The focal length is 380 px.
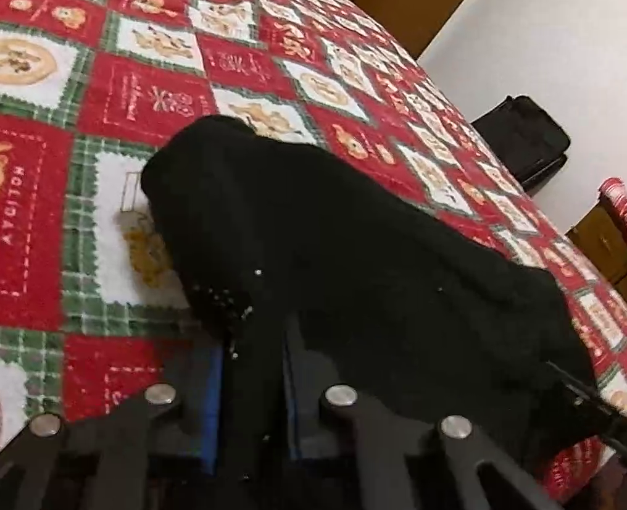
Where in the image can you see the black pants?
(361, 239)

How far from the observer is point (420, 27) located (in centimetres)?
245.7

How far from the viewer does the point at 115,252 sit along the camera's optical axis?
12.0 cm

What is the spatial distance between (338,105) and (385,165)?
82mm

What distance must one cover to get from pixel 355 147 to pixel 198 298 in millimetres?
209

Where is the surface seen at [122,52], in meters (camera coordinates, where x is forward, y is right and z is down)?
(0.199, -0.122, -0.133)

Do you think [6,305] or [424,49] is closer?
[6,305]

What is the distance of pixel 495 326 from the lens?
19.6cm

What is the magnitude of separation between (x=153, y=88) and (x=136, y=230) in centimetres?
11.3

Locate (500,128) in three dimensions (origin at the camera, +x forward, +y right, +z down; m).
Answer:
(2.096, 1.213, -0.762)

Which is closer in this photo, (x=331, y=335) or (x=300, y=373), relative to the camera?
(x=300, y=373)

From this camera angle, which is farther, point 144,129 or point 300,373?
point 144,129

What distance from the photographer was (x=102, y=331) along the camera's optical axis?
0.10m

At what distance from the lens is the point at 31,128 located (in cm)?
12.0

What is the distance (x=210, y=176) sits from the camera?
0.12 m

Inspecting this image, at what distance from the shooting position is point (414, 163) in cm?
34.3

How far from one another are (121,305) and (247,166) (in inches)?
2.68

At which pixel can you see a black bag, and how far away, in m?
[523,139], 1.994 m

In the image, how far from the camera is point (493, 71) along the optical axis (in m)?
2.25
